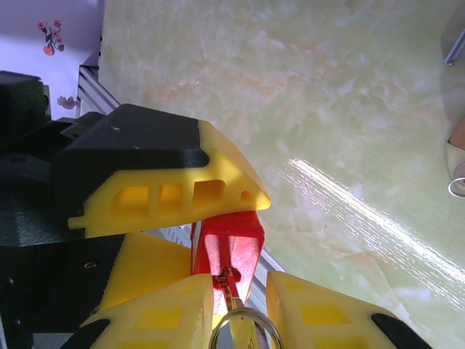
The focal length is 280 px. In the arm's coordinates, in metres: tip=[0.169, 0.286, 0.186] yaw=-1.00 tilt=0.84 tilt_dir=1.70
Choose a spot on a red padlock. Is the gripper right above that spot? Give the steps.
Red padlock: at (227, 240)
Going straight down, the gripper lands at: (243, 284)
Error right in the image ≈ -0.003 m
Error up in the image ≈ 0.016 m
Image right, in the arm's axes = (cos(yaw), sin(yaw)) = (cos(-1.00), sin(-1.00)) = (0.540, -0.841)
Image up, in the arm's axes = (-sin(yaw), cos(yaw)) = (0.841, 0.540)
Move = error right × image right + error up × image up = -0.003 × (0.540, -0.841) + 0.016 × (0.841, 0.540) = (0.012, 0.011) m
Target = tip + move = (0.169, 0.286) + (0.012, 0.011) = (0.181, 0.297) m
Distance to move = √(0.012² + 0.011²) = 0.016 m
Lined up (within 0.02 m)? 0.016 < 0.02, so yes
